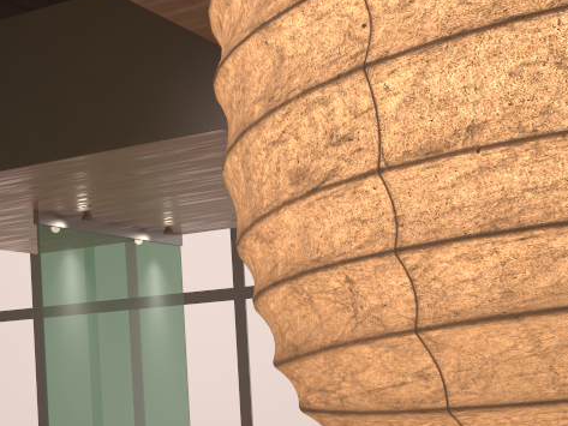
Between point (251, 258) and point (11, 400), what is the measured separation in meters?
9.35

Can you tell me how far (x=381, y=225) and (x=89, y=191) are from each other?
14.0 feet

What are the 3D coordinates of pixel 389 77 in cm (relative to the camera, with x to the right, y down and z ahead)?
(3, -4, 34)

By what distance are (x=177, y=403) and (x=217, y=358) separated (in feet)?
8.64

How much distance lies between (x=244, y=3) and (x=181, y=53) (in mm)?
3317

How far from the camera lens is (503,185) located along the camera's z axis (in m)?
0.32

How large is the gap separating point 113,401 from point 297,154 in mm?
5069

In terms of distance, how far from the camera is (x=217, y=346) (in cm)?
848

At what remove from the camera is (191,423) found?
335 inches

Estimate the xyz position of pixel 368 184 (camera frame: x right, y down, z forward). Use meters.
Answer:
(0.03, -0.01, 0.35)

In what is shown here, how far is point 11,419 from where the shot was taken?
9298 millimetres

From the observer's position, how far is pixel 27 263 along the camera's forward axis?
939 cm

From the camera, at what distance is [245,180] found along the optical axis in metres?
0.42

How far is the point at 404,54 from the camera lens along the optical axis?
0.33m

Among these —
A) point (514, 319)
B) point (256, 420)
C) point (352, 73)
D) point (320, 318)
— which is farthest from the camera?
point (256, 420)

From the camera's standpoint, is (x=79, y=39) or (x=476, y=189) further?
(x=79, y=39)

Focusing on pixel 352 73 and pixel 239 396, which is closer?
pixel 352 73

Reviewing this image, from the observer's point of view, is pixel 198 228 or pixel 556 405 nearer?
pixel 556 405

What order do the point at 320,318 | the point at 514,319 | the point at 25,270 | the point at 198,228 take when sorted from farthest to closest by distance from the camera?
the point at 25,270, the point at 198,228, the point at 320,318, the point at 514,319

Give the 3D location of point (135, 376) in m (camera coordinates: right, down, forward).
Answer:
(-0.78, 0.85, 5.48)

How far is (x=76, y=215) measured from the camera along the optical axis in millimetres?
5147

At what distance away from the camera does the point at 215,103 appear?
3607 mm

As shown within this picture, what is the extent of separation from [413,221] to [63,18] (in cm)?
375
